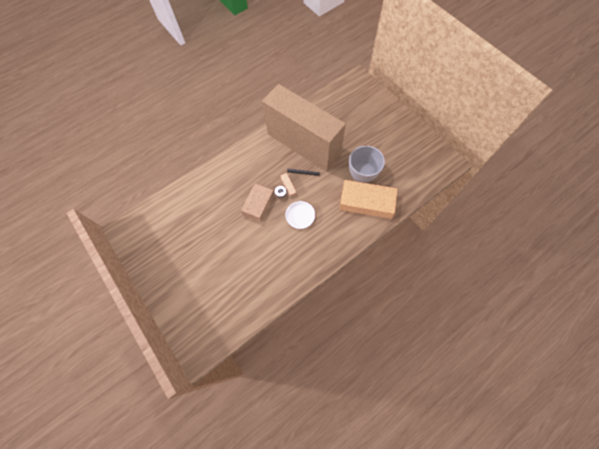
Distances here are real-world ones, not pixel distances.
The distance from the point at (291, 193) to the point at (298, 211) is 6.0 cm.
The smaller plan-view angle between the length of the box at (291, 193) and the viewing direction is 20 deg.
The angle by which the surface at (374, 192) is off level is 0 deg.
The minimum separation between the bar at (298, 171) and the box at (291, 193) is 1.4 cm.
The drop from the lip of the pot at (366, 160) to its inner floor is 6.9 cm.
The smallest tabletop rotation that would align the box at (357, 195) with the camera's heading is 74 deg.
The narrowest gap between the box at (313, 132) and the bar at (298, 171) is 1.8 cm.
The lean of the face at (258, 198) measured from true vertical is 90 deg.
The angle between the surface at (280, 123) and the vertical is 0 deg.
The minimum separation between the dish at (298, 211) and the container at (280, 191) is 3.7 cm.
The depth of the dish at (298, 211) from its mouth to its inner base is 1.3 cm.
